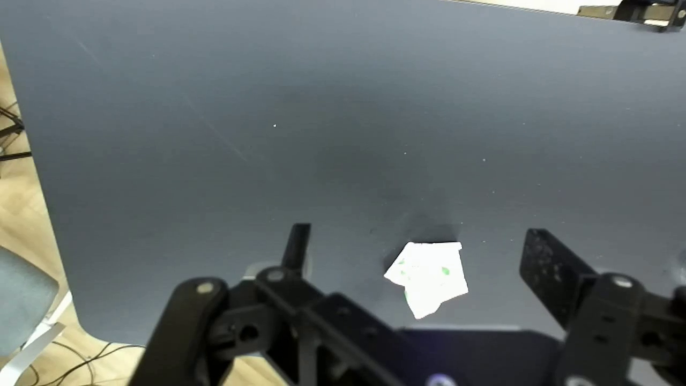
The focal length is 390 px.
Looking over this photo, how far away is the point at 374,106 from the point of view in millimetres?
572

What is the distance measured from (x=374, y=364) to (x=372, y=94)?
52.0 centimetres

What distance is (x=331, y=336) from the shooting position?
8.5cm

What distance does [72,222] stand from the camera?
67.9cm

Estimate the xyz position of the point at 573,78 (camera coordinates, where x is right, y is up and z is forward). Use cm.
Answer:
(31.8, 16.2, 54.7)

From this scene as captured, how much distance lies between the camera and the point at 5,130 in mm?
1489

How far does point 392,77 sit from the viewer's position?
0.55 metres

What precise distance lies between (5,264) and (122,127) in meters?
0.95

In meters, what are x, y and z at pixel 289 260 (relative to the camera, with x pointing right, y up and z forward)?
(-0.018, -0.021, 0.127)

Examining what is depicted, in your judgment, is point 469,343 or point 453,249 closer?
point 469,343

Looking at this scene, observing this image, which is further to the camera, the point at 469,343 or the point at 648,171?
the point at 648,171

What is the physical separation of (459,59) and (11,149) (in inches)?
69.22

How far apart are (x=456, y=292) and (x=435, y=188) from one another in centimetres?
22.2

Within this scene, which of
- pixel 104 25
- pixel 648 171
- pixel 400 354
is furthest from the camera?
pixel 648 171

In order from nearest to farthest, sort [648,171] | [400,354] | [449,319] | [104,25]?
[400,354]
[104,25]
[648,171]
[449,319]

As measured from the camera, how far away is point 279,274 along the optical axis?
0.378 ft

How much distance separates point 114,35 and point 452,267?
60.3 centimetres

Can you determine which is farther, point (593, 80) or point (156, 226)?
point (156, 226)

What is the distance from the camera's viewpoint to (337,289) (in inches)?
28.93

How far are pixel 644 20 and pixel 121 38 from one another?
69.2 cm

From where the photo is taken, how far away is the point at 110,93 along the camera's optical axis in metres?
0.57

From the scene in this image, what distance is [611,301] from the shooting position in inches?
3.96

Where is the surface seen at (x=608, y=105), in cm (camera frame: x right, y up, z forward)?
(37.7, 12.9, 56.4)
